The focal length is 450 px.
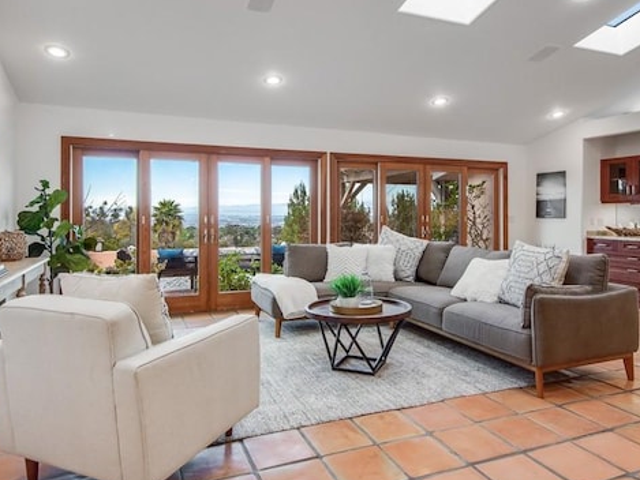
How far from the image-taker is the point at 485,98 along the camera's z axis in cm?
539

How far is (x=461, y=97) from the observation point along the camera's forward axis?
209 inches

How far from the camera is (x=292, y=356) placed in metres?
3.55

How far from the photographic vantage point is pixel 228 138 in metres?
5.42

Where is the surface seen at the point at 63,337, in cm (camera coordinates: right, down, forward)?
(-89, 34, 155)

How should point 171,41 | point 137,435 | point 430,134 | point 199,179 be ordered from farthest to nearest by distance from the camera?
point 430,134
point 199,179
point 171,41
point 137,435

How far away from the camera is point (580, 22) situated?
13.0 ft

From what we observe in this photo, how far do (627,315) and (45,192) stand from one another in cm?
516

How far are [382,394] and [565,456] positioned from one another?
1.02 m

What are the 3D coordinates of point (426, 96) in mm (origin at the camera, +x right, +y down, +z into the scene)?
(1227, -1659, 5211)

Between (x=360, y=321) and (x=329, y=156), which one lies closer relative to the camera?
(x=360, y=321)

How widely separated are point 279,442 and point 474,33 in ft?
12.2

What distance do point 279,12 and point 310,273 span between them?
2.50m

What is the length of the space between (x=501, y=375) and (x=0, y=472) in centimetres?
293

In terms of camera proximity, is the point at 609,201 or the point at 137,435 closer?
the point at 137,435

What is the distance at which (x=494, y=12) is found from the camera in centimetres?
375

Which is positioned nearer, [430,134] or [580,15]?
[580,15]

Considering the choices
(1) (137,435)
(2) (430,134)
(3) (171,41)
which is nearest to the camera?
(1) (137,435)

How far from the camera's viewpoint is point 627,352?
3.02 metres

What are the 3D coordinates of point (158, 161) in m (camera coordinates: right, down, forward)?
(-1.86, -0.91, 5.19)

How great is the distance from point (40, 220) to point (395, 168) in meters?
4.30

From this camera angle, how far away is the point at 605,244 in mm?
5908

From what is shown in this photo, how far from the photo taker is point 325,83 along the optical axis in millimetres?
4745
